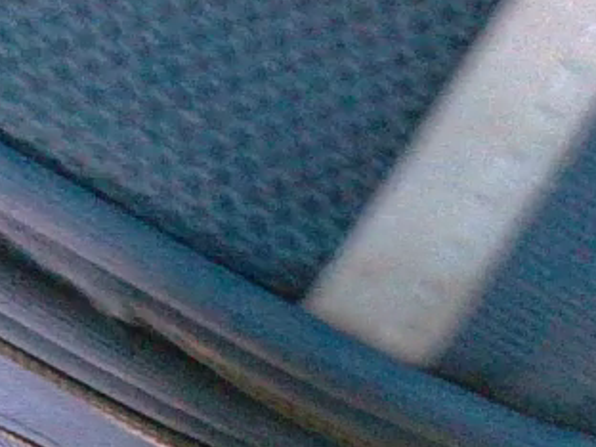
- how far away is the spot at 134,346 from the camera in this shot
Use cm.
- 7.5 centimeters
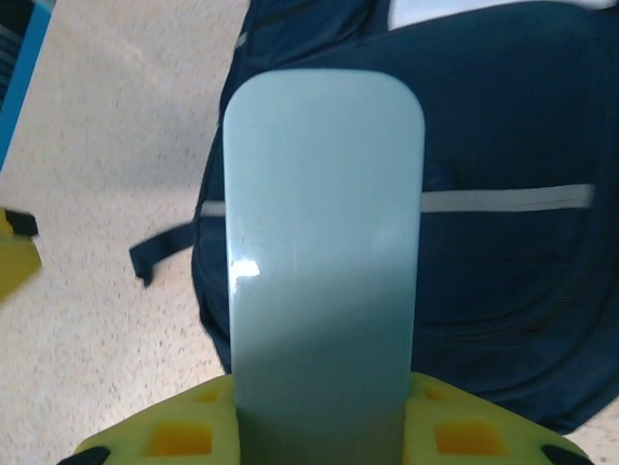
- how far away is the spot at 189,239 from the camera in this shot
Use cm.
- 40.3 centimeters
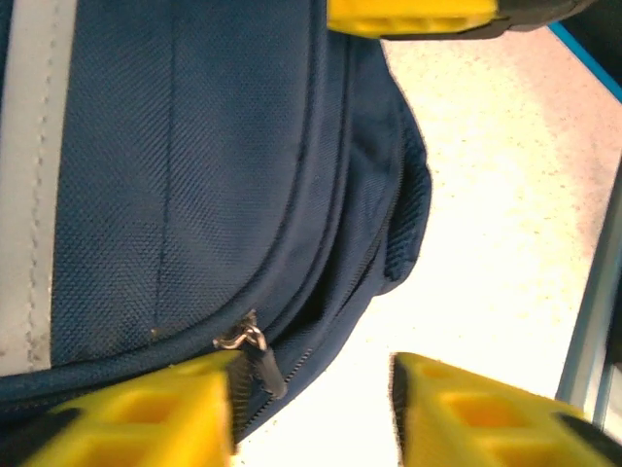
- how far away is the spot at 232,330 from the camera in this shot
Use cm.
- 9.7 centimeters
